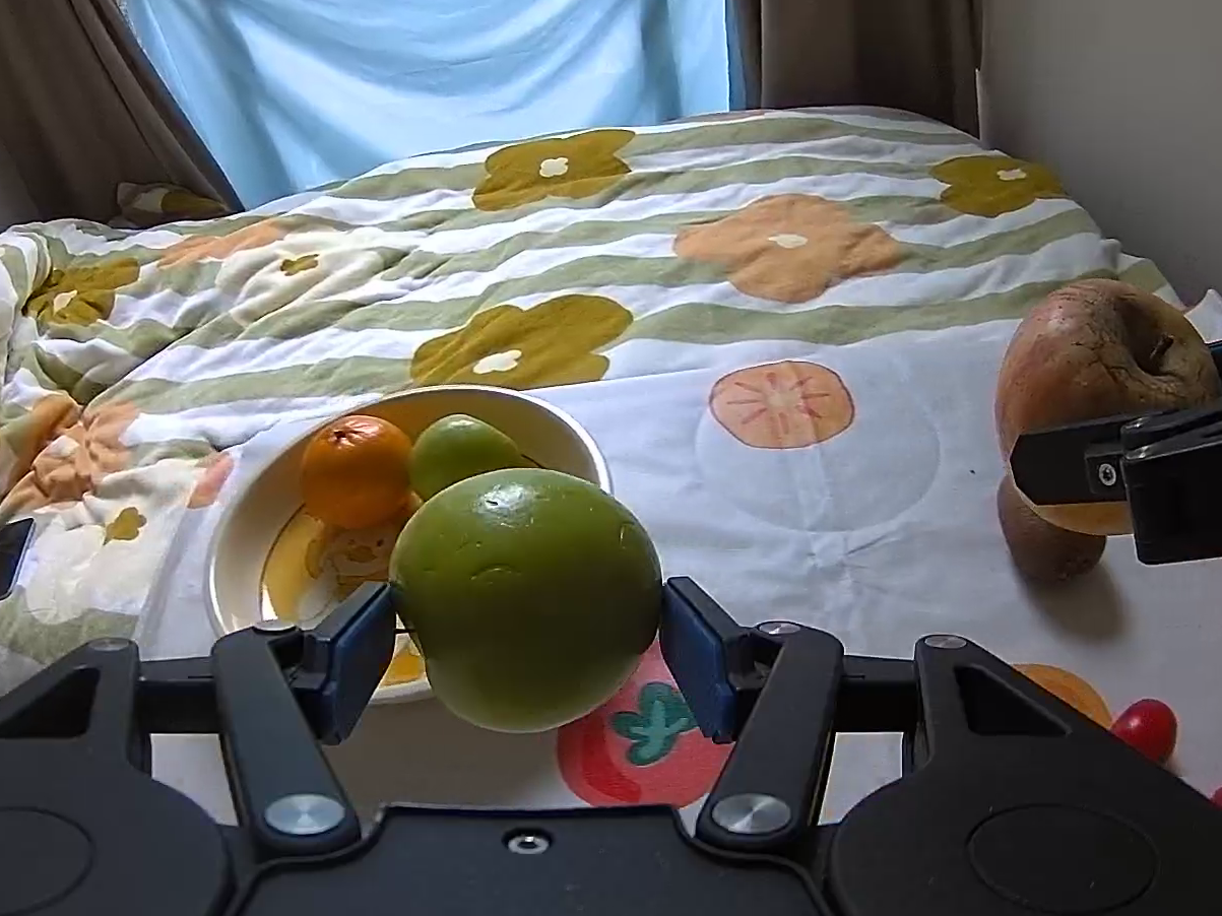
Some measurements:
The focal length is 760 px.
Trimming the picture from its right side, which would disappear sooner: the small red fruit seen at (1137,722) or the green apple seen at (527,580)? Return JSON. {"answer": "the small red fruit"}
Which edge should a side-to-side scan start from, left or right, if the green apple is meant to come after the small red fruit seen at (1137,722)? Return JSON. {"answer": "right"}
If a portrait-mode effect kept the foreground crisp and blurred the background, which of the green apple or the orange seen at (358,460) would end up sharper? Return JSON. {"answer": "the green apple"}
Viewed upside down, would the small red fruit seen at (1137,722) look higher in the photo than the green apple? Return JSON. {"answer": "yes"}
